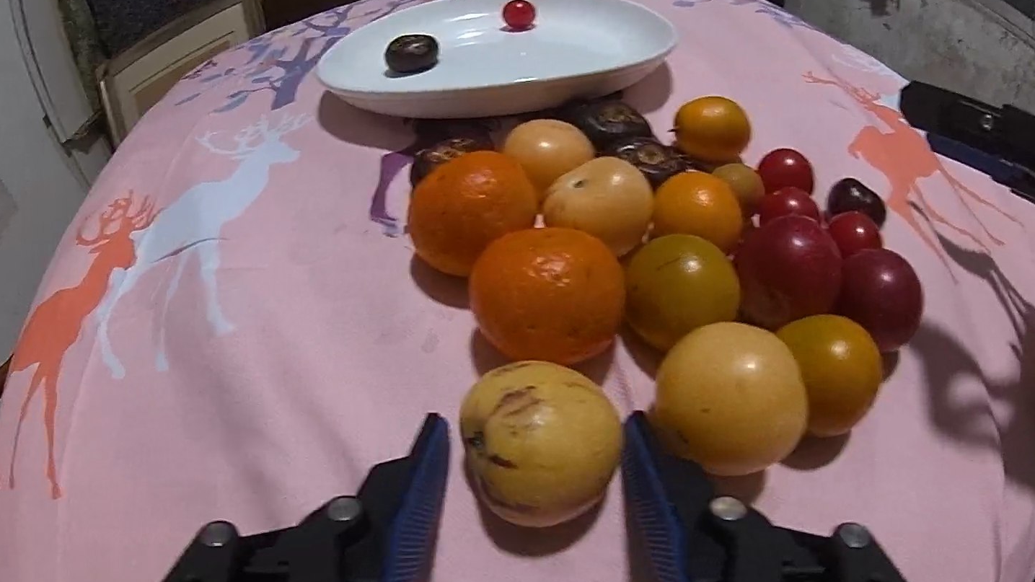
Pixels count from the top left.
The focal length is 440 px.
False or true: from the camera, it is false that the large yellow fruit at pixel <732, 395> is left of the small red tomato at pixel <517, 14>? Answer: true
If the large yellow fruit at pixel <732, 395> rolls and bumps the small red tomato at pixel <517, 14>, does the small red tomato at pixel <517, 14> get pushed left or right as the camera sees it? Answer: left
